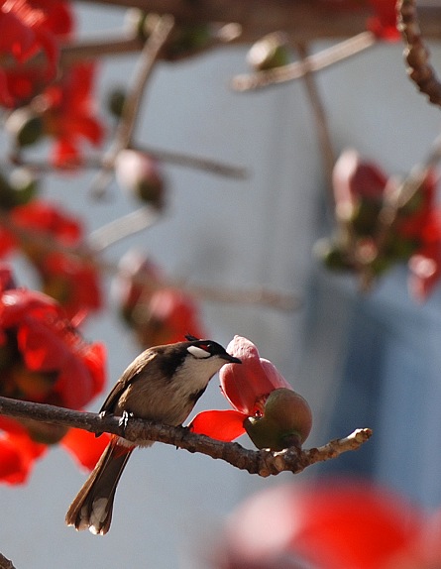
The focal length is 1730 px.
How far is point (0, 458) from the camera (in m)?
1.381
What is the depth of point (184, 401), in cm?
124.9
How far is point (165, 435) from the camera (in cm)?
115.5
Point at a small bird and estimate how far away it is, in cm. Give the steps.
Pixel: (153, 401)
Endpoints: (71, 524), (196, 340)
Apparent size = sqrt((196 - 71)^2 + (524 - 340)^2) = 222 px
Real size ≈ 16.1 cm
Distance = focal length * real size / apparent size = 1730 * 16.1 / 222 = 125.5 cm
